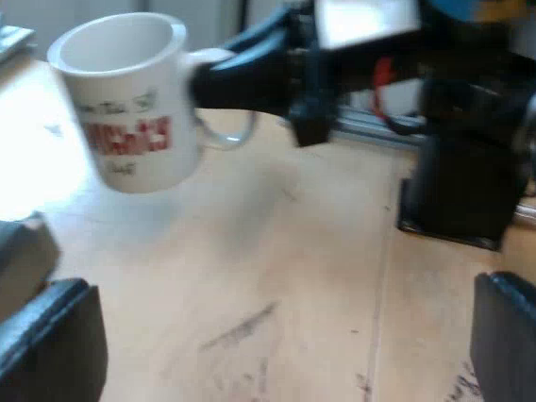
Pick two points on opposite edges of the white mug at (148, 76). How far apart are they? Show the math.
Actual span ~ 11.4 cm
Endpoints: (121, 14), (191, 172)
Span in the image = sqrt((191 - 121)**2 + (172 - 14)**2) = 173 px
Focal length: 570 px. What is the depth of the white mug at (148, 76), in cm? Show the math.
Depth = focal length * actual span / span in the image = 570 * 11.4 / 173 = 37.6 cm
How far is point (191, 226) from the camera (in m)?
0.492
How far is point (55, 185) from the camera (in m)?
0.517
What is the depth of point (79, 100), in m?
0.343
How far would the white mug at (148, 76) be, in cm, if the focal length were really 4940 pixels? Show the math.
Depth = focal length * actual span / span in the image = 4940 * 11.4 / 173 = 325.5 cm
